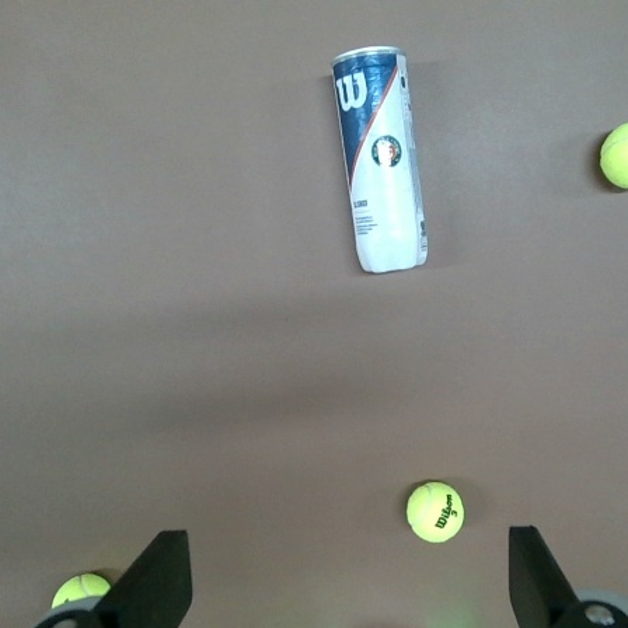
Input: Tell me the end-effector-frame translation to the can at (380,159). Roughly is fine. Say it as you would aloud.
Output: right zero inches, up seven inches, forward fifteen inches
